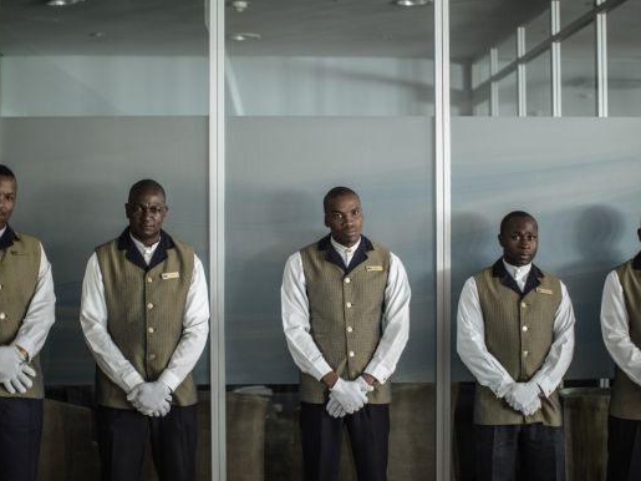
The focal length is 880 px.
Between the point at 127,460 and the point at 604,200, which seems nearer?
the point at 127,460

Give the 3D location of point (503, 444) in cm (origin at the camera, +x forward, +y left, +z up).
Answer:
(380, -79, -88)

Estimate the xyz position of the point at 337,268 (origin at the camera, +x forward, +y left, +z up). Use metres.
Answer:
(3.84, -0.08, -0.12)

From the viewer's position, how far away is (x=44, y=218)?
4.18m

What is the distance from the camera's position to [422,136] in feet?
14.0

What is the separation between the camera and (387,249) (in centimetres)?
401

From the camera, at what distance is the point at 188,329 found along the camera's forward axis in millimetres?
3720

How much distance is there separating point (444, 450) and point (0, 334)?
6.89ft

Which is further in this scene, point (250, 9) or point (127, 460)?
point (250, 9)

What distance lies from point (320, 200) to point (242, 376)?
0.92 meters

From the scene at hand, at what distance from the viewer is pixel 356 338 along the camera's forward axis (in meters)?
3.77

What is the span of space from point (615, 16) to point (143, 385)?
9.81 ft

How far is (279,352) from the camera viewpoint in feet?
13.7

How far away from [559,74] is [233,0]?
5.64ft

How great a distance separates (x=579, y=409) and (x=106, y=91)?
2.74 metres

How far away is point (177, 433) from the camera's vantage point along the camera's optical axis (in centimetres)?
368

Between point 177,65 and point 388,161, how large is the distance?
1107 millimetres

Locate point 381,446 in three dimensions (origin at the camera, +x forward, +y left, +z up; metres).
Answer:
(3.80, -0.26, -0.89)

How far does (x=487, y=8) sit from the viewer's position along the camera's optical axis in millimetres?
4402

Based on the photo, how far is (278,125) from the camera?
13.8ft
